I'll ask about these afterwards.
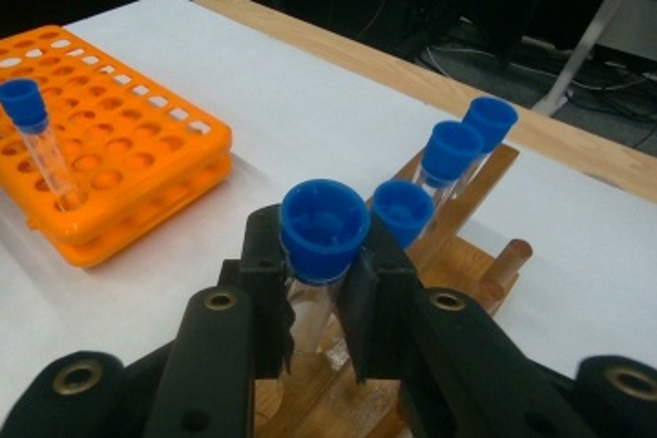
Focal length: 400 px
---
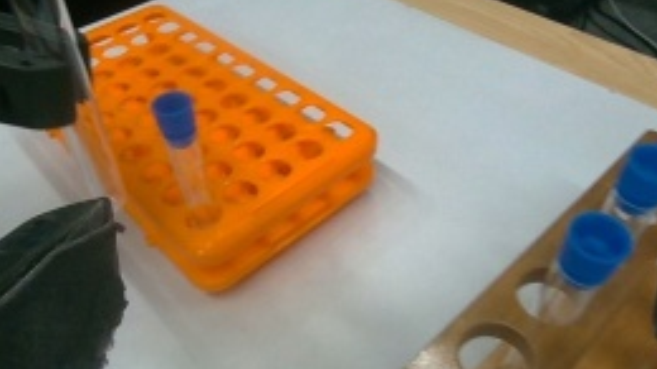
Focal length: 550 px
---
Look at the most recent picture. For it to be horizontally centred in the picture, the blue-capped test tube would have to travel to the right.
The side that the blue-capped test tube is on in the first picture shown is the left.
